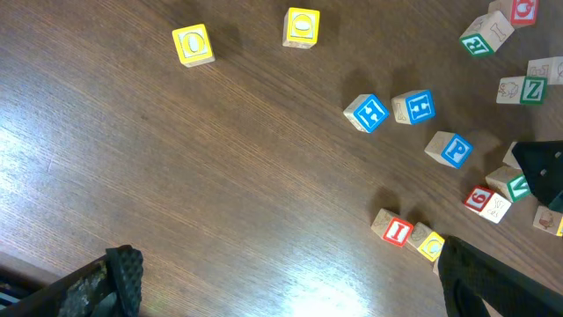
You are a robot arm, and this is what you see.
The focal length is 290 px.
**Question:** Quick check: width of the yellow cube @ 192,42 in mm? Tell me briefly.
**Answer:** Roughly 31 mm.

